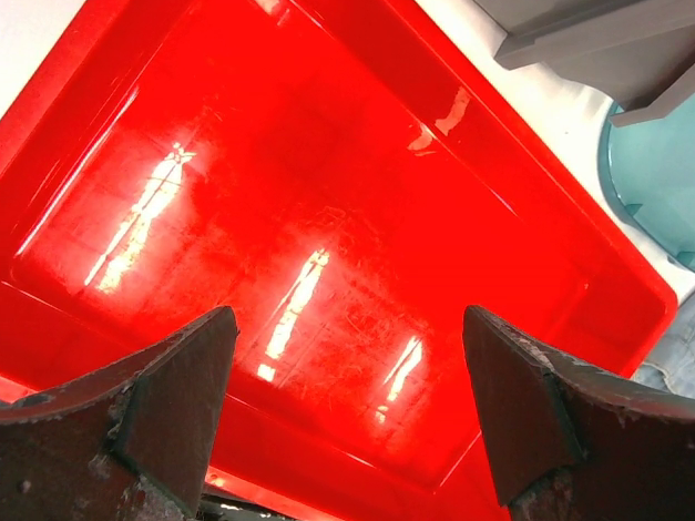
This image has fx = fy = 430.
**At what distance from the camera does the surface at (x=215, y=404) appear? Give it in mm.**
Approximately 127 mm.

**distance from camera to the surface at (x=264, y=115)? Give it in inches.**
Approximately 11.4 in.

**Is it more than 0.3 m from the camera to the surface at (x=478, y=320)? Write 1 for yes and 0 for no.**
0

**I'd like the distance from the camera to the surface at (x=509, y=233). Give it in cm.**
Approximately 36.7 cm.

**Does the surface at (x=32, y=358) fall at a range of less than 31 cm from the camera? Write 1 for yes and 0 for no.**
1

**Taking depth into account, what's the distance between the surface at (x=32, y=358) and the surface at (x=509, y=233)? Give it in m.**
Approximately 0.346 m.

